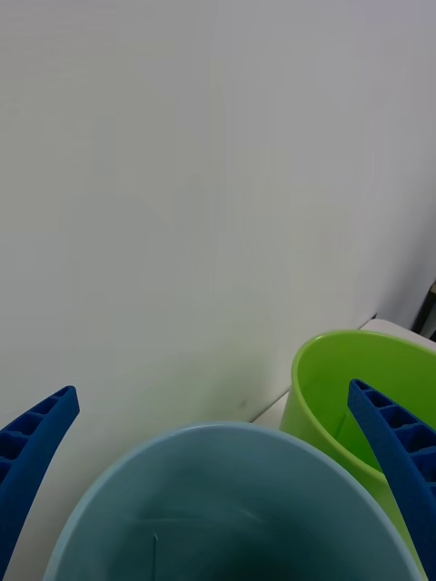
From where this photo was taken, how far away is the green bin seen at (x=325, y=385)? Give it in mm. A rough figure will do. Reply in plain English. It's about 351 mm away.
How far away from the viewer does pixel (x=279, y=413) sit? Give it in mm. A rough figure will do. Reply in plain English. About 526 mm from the camera.
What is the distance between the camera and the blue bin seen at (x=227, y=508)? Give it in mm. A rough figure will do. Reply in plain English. 246 mm from the camera.
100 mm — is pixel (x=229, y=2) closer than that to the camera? No
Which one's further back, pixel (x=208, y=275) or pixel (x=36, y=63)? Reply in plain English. Pixel (x=208, y=275) is the more distant one.
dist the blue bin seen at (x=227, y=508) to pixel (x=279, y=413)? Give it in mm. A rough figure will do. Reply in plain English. Around 294 mm, point to point.
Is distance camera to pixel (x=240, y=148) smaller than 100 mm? No
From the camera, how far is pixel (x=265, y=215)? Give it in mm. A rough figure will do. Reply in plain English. I'd estimate 319 mm.
